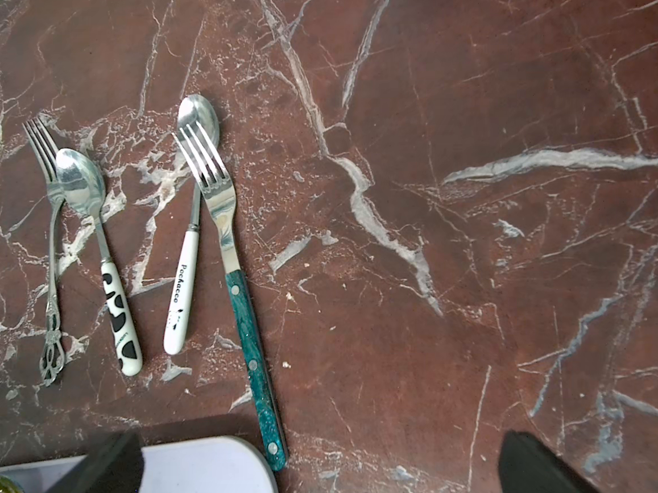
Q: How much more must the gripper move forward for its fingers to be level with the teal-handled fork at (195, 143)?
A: Approx. 0.216 m.
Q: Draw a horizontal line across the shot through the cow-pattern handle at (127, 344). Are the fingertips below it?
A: Yes.
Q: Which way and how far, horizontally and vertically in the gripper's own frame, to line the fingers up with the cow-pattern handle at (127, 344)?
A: Left: 0.135 m, then down: 0.098 m.
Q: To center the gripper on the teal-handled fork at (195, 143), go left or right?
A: Left.
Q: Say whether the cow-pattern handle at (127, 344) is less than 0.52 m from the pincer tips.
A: Yes.
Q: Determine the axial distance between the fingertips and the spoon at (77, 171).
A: Approx. 0.229 m.
